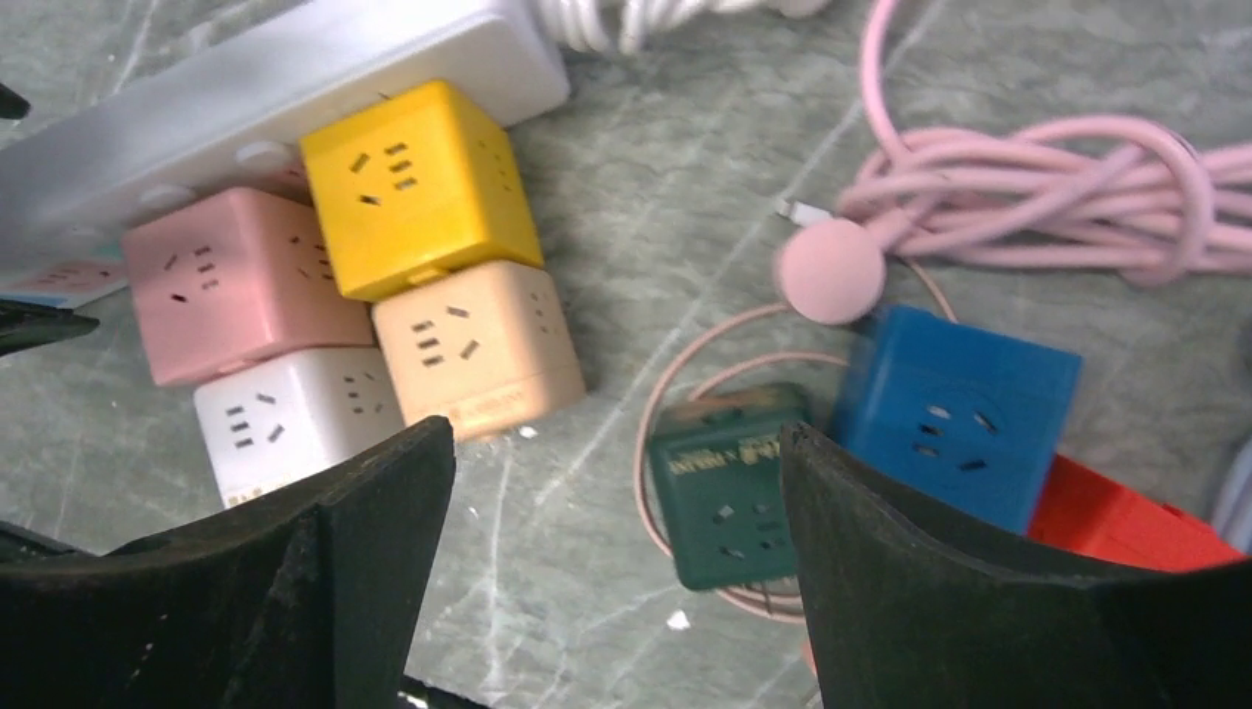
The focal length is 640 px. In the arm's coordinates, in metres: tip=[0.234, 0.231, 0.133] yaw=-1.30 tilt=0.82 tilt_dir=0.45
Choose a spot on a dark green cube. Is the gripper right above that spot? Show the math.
Dark green cube: at (715, 435)
Where the gripper would land: (680, 375)
Offset right in the image ≈ 0.019 m
Offset up in the image ≈ -0.014 m
Image right, in the arm's axes = (cos(yaw), sin(yaw)) = (cos(-1.30), sin(-1.30)) = (0.267, -0.964)
Image up, in the arm's axes = (-sin(yaw), cos(yaw)) = (0.964, 0.267)
Move = offset right × image right + offset up × image up = 0.019 × (0.267, -0.964) + (-0.014) × (0.964, 0.267) = (-0.008, -0.022) m
Goal = tip + move = (0.234, 0.231) + (-0.008, -0.022) = (0.226, 0.209) m
Distance to move = √((-0.008)² + (-0.022)²) = 0.023 m
Lined up (within 0.02 m)? 0.023 ≥ 0.02, so no
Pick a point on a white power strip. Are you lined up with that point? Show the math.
White power strip: at (197, 132)
Where the gripper would land: (680, 375)
Offset right in the image ≈ -0.150 m
Offset up in the image ≈ 0.086 m
Image right, in the arm's axes = (cos(yaw), sin(yaw)) = (cos(-1.30), sin(-1.30)) = (0.267, -0.964)
Image up, in the arm's axes = (-sin(yaw), cos(yaw)) = (0.964, 0.267)
Move = offset right × image right + offset up × image up = -0.150 × (0.267, -0.964) + 0.086 × (0.964, 0.267) = (0.043, 0.168) m
Goal = tip + move = (0.234, 0.231) + (0.043, 0.168) = (0.277, 0.399) m
Distance to move = √(0.043² + 0.168²) = 0.173 m
Lined up (within 0.02 m)? 0.173 ≥ 0.02, so no
